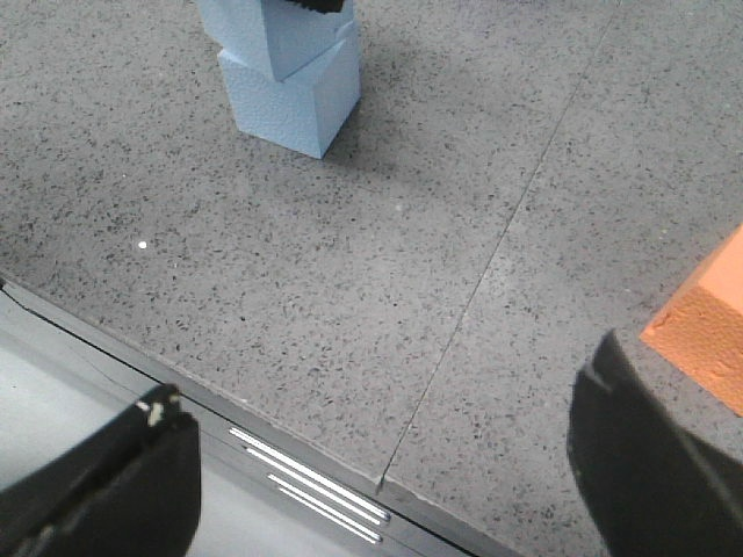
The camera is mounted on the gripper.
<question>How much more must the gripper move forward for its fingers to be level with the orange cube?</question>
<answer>approx. 14.0 cm</answer>
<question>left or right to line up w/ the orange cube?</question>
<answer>right</answer>
